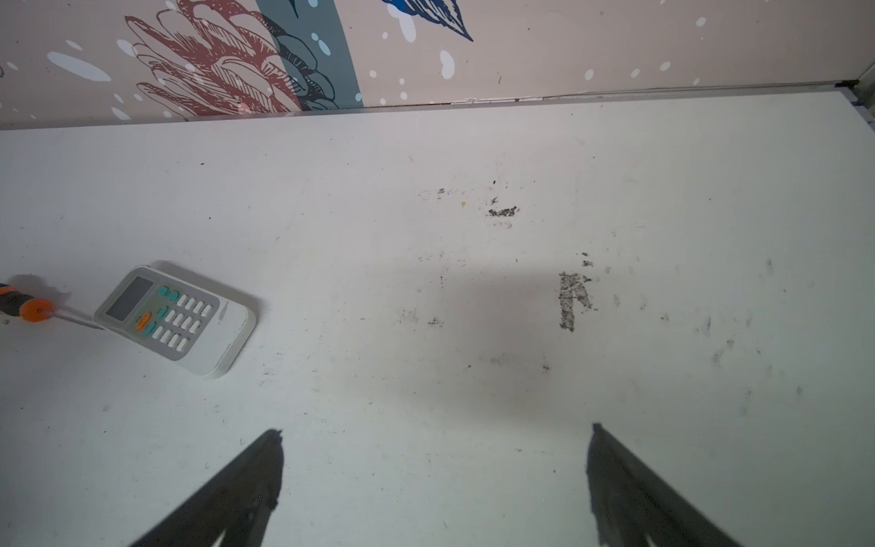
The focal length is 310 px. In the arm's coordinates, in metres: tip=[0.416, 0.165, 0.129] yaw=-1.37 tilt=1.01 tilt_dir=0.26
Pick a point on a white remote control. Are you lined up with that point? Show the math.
White remote control: at (196, 327)
Spot straight below the gripper: (449, 455)
Offset right in the picture ≈ -0.193 m
Offset up in the picture ≈ 0.082 m
Picture right, in the arm's axes = (cos(yaw), sin(yaw)) = (cos(-1.37), sin(-1.37)) = (0.199, -0.980)
Picture up, in the arm's axes = (-sin(yaw), cos(yaw)) = (0.980, 0.199)
Move = offset right × picture right + offset up × picture up = -0.193 × (0.199, -0.980) + 0.082 × (0.980, 0.199) = (0.042, 0.205) m
Target = tip + move = (0.416, 0.165) + (0.042, 0.205) = (0.458, 0.370) m
Distance to move = √(0.042² + 0.205²) = 0.209 m
Lined up (within 0.02 m)? 0.209 ≥ 0.02, so no
